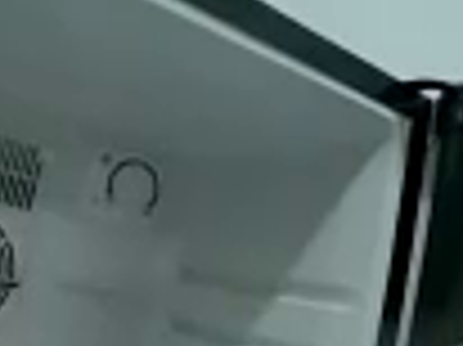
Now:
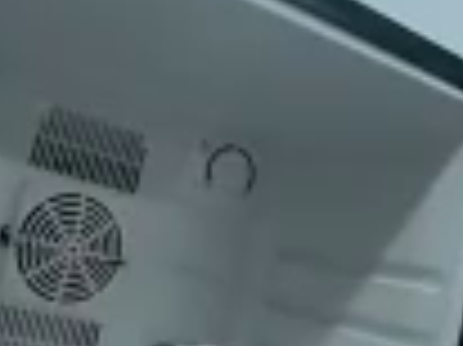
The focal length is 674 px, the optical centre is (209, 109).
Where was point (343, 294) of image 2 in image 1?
[249, 314]
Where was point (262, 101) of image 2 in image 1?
[165, 112]
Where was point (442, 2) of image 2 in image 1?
[363, 18]
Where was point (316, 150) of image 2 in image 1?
[224, 165]
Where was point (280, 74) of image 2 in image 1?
[182, 83]
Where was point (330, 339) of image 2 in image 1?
out of view
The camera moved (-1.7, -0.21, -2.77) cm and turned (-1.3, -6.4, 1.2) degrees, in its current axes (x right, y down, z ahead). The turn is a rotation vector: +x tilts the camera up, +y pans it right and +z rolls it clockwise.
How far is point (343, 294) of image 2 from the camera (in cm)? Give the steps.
Match in image 1: (249, 314)
Lens distortion: too large to triangulate
Depth ≈ 48.2 cm
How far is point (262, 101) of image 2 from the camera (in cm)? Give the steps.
Match in image 1: (165, 112)
Lens distortion: small
With the camera's turn undone = (165, 112) rotated by (1.3, 6.4, -1.2) degrees = (240, 97)
Disparity in x = 240 − 262 = -22 px
Pixels from centre = 240 − 209 = 31 px
Depth = (focal length × move right − pixels from centre × move ahead) ÷ disparity = (674 × (-1.7) − 31 × (-2.77)) ÷ (-22) = (-1145.8 − (-85.87)) ÷ (-22) = -1059.93 ÷ (-22) = 48.2 cm
